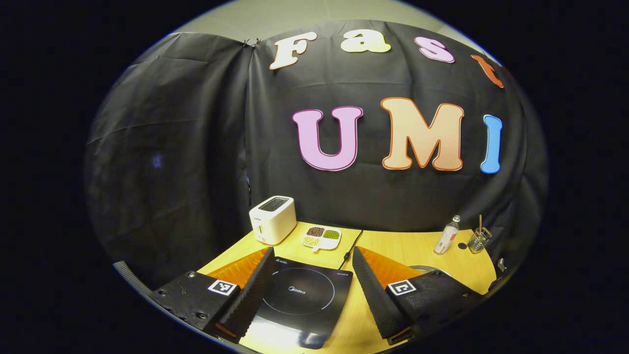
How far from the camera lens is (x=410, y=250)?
0.488 m

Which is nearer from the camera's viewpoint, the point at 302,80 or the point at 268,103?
the point at 302,80

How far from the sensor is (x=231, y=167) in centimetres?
71.7

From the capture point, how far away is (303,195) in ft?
2.388

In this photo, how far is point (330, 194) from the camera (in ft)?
2.206

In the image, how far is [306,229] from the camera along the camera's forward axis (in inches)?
27.46

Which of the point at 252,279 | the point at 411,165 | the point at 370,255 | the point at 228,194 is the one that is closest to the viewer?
the point at 252,279

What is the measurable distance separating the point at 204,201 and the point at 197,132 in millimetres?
345

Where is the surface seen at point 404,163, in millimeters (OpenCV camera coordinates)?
(324, -70, 502)

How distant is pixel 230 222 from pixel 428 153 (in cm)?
97.2

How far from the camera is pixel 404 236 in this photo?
1.875 feet

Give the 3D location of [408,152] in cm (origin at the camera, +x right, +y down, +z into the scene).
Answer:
(33.3, -11.3, 48.6)

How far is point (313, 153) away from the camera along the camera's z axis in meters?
0.649

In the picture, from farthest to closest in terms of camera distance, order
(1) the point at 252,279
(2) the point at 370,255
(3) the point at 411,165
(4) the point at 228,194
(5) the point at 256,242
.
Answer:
(4) the point at 228,194 → (5) the point at 256,242 → (3) the point at 411,165 → (2) the point at 370,255 → (1) the point at 252,279

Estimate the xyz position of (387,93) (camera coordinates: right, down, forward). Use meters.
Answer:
(0.266, -0.362, 0.451)

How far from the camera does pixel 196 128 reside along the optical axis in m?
0.492

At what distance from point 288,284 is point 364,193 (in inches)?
18.46

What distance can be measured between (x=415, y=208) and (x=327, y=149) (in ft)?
1.514

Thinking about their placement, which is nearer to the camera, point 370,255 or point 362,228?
point 370,255

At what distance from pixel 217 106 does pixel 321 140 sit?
53.4 centimetres

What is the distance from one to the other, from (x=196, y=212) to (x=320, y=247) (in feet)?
1.815

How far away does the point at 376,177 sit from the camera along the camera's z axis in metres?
0.573

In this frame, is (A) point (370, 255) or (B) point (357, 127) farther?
(B) point (357, 127)
